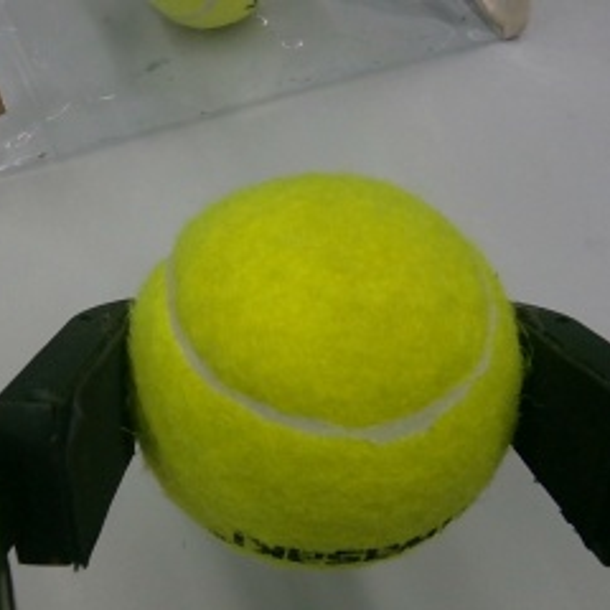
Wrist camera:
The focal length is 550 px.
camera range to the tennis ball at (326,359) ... 56 mm.
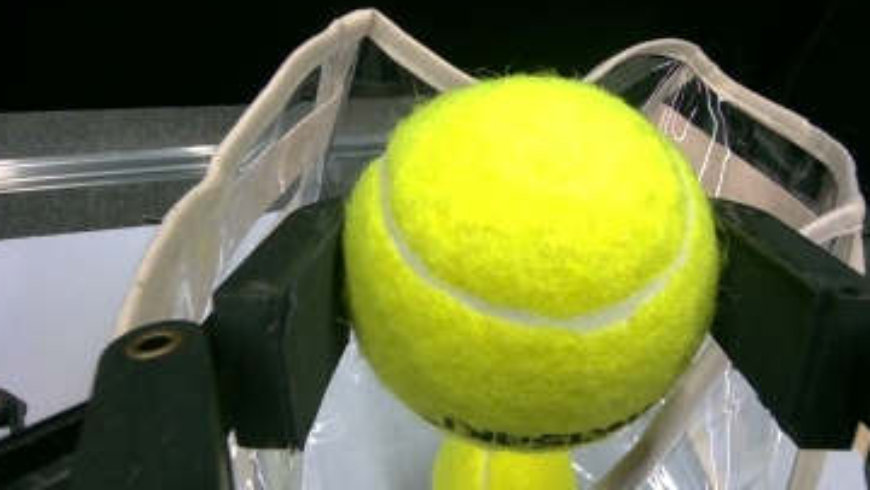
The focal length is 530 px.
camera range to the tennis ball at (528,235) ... 56 mm.
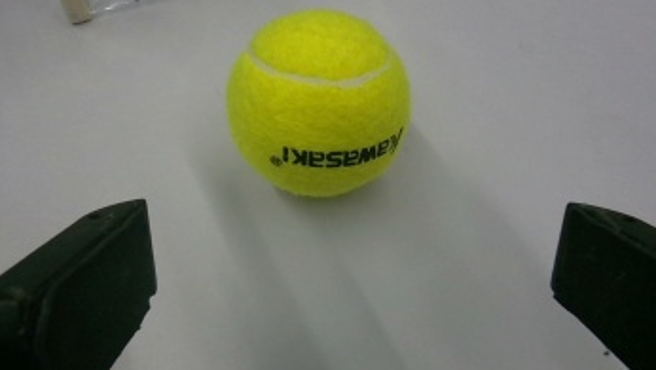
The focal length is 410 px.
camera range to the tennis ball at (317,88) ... 121 mm.
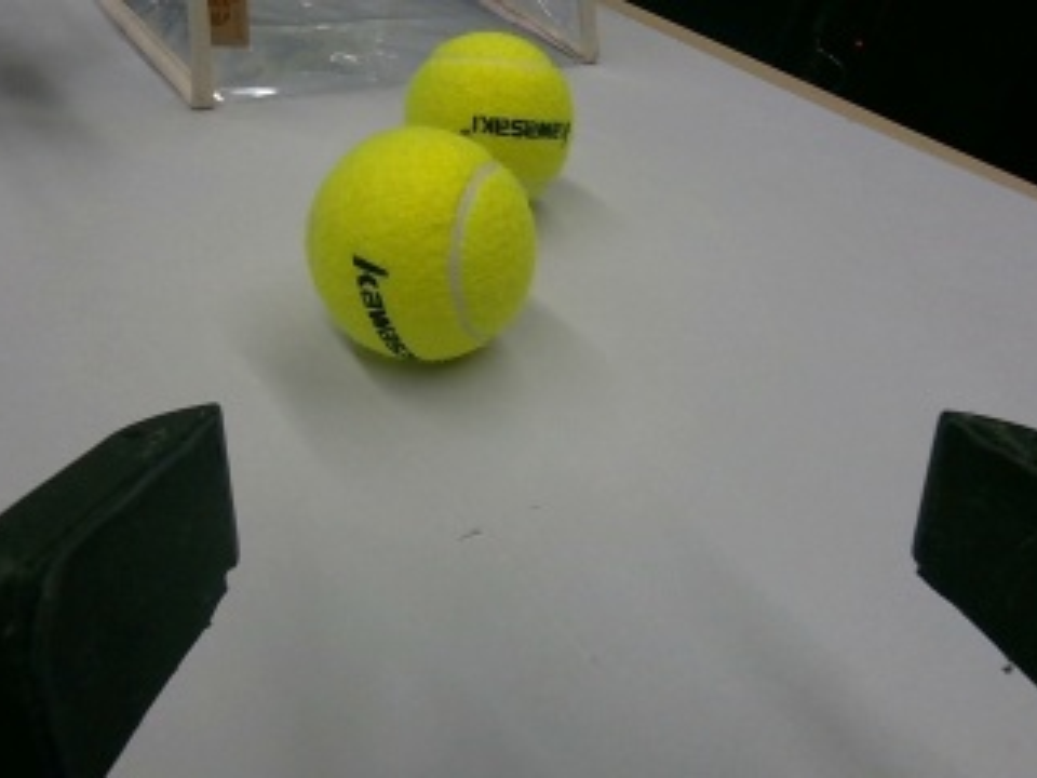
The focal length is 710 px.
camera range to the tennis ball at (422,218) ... 176 mm.
